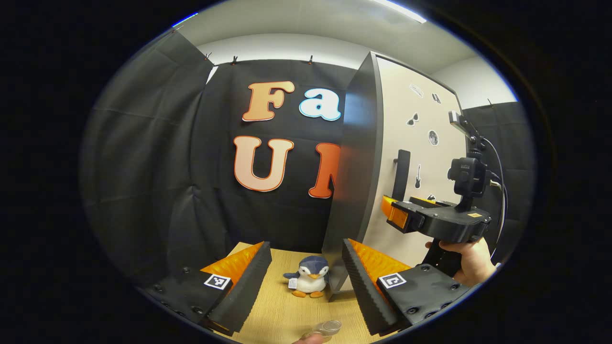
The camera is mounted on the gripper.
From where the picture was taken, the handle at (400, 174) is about 24.6 cm away.
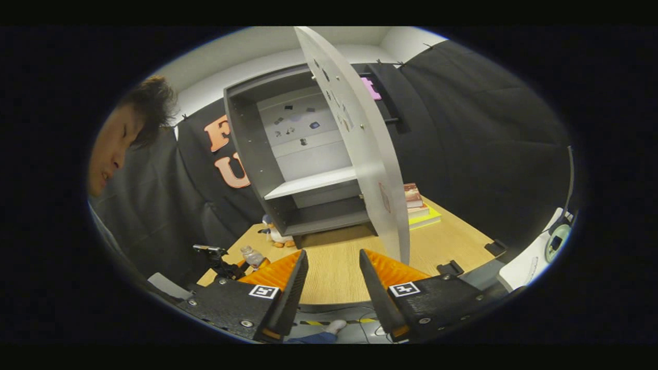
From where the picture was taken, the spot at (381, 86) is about 100.0 cm away.
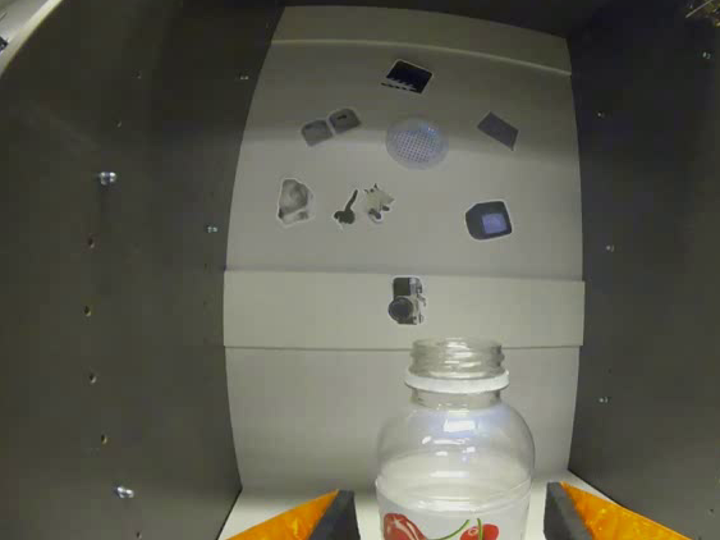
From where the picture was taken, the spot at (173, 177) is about 23.6 cm away.
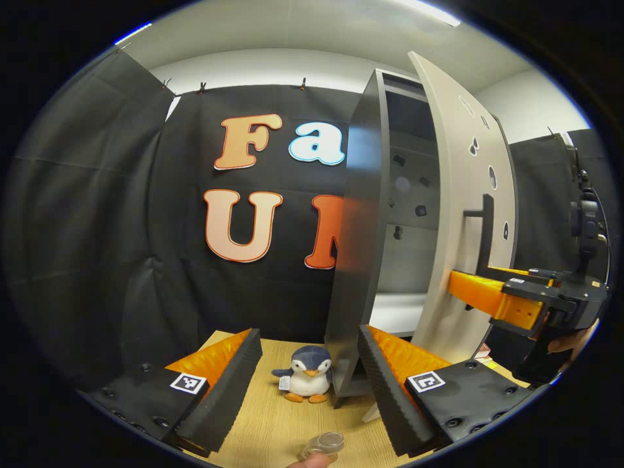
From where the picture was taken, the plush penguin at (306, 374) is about 38.0 cm away.
